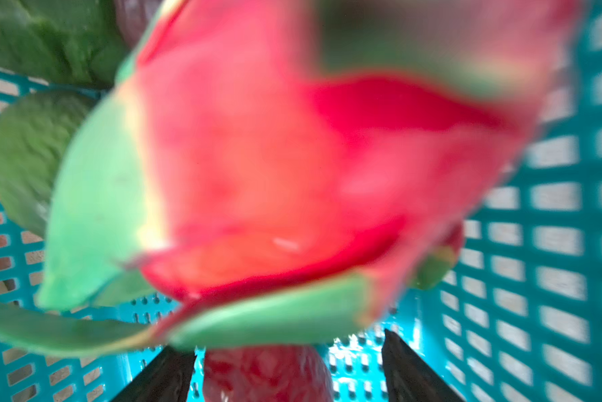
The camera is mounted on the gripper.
(1) For alignment with the teal basket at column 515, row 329, would you move the gripper left or right? Return JSON.
Solution: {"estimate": "right"}
(2) Q: how far are the fingertips from the green fruit at column 45, row 107? [centimetres] Return JSON.
Solution: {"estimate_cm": 13.2}
(3) Tell me the distance from the viewpoint to the teal basket. [centimetres] Return JSON.
Solution: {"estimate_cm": 7.3}
